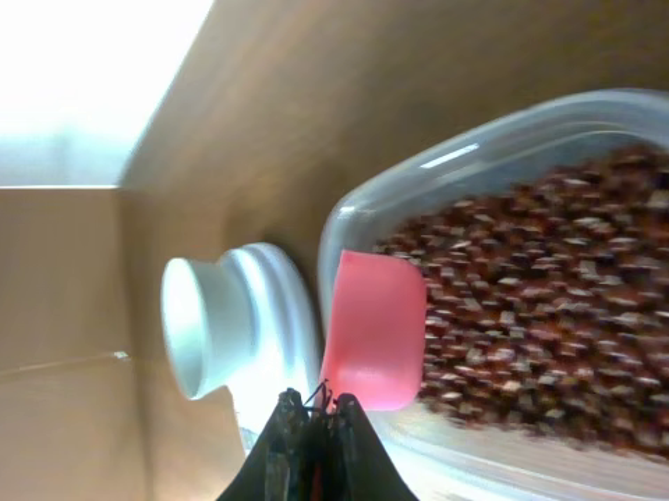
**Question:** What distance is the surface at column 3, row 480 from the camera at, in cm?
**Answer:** 92.3 cm from the camera.

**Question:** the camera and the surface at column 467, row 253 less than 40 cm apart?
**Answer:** Yes

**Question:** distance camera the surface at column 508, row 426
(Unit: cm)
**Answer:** The camera is 16.9 cm from the surface at column 508, row 426.

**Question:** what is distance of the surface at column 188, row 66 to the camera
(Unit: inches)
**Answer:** About 23.8 in.

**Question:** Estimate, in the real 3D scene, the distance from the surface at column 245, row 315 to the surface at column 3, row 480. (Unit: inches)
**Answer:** Around 36.9 in.

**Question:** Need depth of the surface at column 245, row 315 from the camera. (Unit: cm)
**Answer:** It's about 36.3 cm away.

